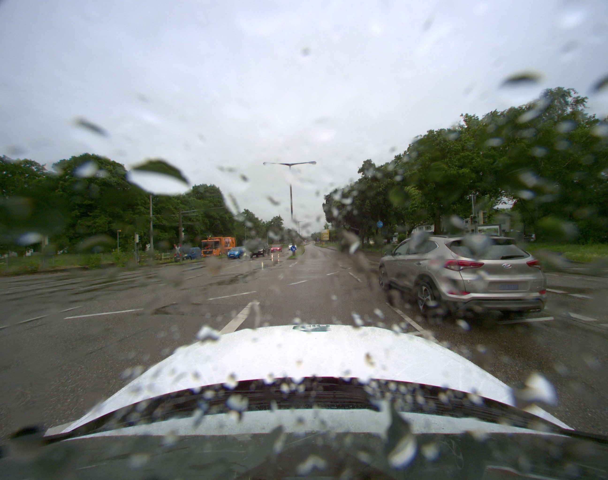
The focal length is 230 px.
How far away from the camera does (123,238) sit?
35.5m

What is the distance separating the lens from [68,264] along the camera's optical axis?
2778cm

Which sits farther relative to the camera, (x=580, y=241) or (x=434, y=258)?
(x=580, y=241)

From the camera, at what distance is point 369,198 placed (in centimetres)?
2881

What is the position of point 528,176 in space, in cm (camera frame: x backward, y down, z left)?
(-2605, -708, -2525)

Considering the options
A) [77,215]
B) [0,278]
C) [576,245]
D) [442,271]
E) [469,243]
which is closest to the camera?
[469,243]

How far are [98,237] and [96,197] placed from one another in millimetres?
12811

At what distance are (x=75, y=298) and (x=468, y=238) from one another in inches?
436

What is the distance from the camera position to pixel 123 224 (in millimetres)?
37323

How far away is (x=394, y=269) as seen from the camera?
6.09 metres

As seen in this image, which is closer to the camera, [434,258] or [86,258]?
[434,258]

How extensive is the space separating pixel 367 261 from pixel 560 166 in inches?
997

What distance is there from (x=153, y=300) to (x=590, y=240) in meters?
35.7

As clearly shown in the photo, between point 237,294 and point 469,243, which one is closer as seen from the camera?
point 469,243

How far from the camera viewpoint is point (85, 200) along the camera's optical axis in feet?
114

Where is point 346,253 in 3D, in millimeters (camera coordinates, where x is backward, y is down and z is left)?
(-32310, 2075, -5476)

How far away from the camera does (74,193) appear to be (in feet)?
109

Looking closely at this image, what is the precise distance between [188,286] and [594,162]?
1560 inches

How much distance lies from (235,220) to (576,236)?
234 feet

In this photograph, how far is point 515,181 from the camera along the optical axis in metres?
26.3

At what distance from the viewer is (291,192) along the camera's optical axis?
23980 mm

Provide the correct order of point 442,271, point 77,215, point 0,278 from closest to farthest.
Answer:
point 442,271 → point 0,278 → point 77,215

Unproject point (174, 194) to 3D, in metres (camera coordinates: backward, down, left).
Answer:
(-55.85, -10.80, 32.87)
